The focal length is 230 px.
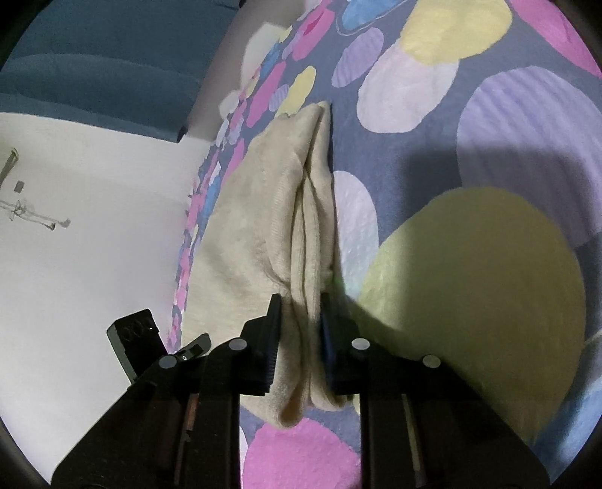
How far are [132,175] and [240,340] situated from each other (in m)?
1.372

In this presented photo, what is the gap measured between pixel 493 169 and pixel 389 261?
0.204 ft

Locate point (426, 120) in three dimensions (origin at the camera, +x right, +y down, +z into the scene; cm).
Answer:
(6.5, -6.3, 9.4)

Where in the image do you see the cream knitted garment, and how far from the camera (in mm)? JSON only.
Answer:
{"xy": [263, 225], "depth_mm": 175}

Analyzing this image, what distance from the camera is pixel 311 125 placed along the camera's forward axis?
0.590 feet

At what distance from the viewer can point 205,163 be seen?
0.854 meters

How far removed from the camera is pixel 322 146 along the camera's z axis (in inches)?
6.72

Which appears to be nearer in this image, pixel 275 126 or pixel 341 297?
pixel 341 297

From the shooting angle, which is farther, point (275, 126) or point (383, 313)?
point (275, 126)

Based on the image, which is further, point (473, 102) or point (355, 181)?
point (355, 181)

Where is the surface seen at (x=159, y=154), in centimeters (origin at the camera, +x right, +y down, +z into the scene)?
(-68.8, -43.9, 91.9)

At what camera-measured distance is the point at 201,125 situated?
31.89 inches

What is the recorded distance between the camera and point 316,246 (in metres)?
0.136

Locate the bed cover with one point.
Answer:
(470,282)

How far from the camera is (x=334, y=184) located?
0.512 feet

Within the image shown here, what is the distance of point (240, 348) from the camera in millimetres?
81

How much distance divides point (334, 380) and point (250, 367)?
0.032 meters

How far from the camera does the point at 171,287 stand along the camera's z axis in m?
1.128

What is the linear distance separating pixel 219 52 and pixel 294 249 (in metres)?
0.769
